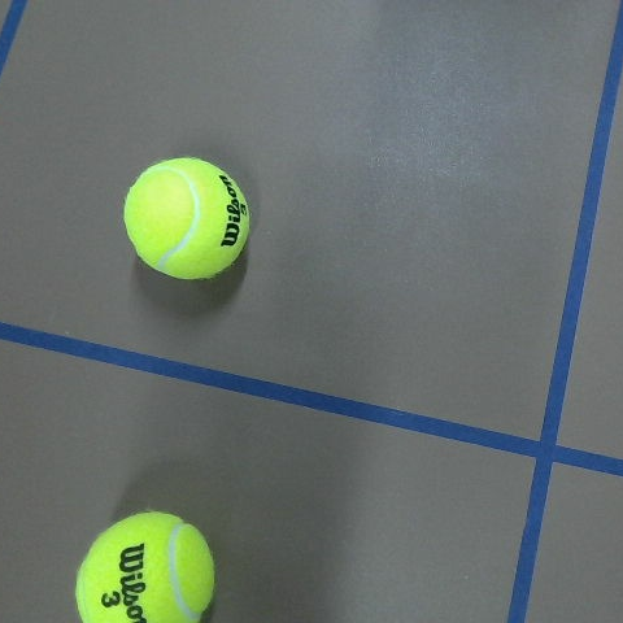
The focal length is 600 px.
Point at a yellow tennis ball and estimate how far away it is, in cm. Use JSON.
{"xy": [147, 571], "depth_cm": 29.3}
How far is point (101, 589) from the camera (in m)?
0.289
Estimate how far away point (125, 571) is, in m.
0.291
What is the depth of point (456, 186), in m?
0.388
